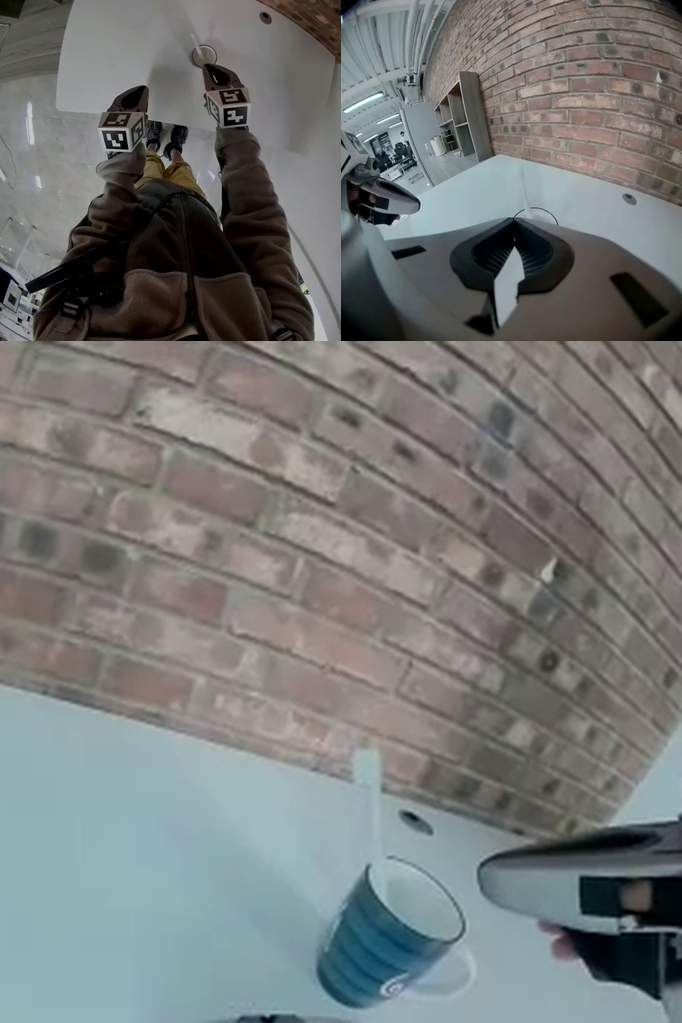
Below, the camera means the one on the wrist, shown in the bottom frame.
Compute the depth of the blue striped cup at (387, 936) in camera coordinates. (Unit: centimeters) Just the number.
22.9
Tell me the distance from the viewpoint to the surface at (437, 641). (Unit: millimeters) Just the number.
610
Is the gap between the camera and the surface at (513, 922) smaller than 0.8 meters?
yes
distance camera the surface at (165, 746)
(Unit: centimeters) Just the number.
48.4
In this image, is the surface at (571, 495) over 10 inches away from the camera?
yes
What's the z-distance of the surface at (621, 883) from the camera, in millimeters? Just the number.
163
